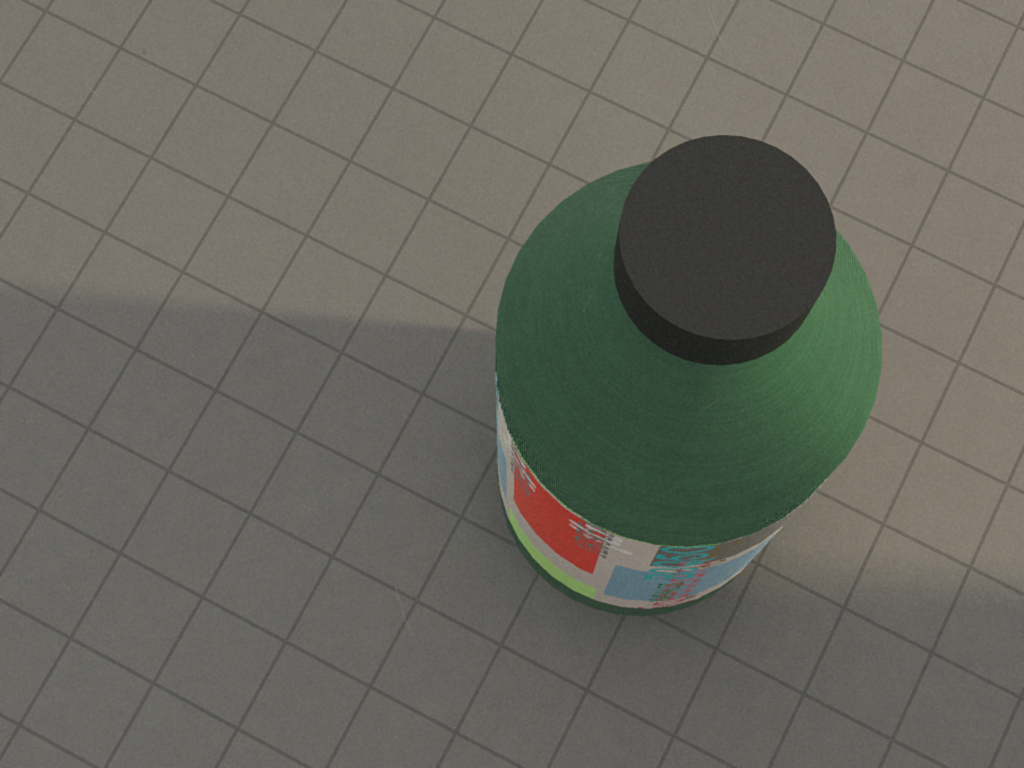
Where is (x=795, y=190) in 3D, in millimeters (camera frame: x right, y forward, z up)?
(39, 229, 27)

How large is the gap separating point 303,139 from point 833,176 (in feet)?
0.431

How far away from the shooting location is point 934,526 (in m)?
0.385

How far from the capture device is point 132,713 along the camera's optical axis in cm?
37.3

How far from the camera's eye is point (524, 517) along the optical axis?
336 mm

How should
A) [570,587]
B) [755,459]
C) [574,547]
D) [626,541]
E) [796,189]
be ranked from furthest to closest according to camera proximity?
[570,587] → [574,547] → [626,541] → [755,459] → [796,189]

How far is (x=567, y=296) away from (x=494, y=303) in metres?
0.141

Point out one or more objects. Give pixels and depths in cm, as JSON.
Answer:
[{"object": "bottle", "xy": [678, 372], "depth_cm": 24.4}]

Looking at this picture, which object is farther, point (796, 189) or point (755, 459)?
point (755, 459)

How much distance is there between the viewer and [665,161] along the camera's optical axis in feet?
0.756

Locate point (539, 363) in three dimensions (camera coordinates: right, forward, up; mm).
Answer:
(4, 264, 3)

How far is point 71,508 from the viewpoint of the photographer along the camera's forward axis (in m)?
0.385

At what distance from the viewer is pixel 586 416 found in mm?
259

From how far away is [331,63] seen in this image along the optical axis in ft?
1.361

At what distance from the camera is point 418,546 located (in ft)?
1.258

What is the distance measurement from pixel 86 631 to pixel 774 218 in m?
0.216

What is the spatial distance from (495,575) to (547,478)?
108 millimetres

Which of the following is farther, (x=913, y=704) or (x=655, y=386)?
(x=913, y=704)
